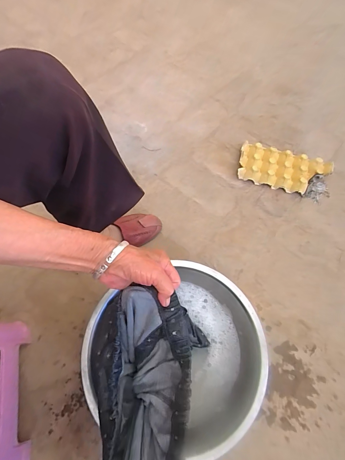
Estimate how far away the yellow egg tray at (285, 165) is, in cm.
81.1
